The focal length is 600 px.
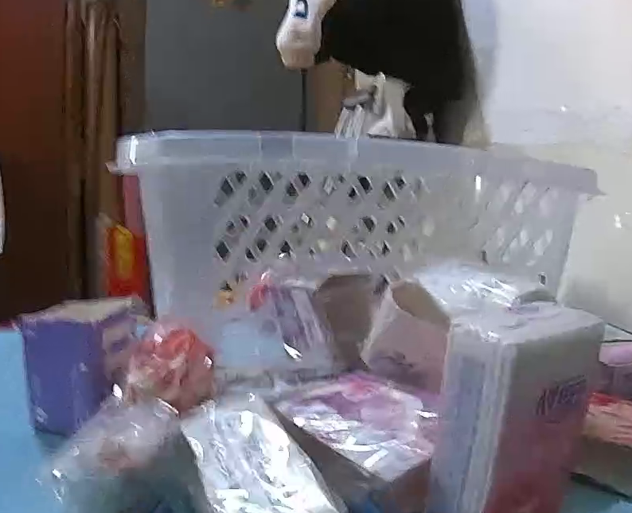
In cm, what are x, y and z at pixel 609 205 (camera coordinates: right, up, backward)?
(53.8, 11.4, -100.3)

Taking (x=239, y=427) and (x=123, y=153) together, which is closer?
(x=239, y=427)

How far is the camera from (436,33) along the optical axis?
4.701 ft

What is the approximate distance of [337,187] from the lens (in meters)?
0.299

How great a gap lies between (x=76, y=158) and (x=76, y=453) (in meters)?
2.504

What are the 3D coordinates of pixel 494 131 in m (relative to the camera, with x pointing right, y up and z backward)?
(0.426, 0.310, -1.368)

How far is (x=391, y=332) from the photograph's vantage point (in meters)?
0.217

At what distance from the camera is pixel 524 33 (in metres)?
1.221

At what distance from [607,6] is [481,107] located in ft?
1.593

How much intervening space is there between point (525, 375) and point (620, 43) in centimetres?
104.8

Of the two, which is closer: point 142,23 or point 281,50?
point 281,50

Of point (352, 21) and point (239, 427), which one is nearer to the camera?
point (239, 427)

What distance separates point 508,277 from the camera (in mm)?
235

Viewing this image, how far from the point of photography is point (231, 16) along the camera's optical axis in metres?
2.704

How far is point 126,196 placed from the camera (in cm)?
270.1

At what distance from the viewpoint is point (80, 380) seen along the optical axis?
0.755 feet

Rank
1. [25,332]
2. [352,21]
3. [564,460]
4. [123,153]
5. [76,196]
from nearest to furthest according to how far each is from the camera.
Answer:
[564,460]
[25,332]
[123,153]
[352,21]
[76,196]

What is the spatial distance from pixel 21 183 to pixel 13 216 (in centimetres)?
14.3

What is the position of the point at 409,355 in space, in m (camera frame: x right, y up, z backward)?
(0.034, -0.035, -0.215)

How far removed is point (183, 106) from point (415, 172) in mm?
2572

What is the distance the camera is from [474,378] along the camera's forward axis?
0.480 feet

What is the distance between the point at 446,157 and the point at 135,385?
19.1cm

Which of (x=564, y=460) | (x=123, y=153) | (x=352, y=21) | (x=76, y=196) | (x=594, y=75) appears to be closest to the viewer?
(x=564, y=460)
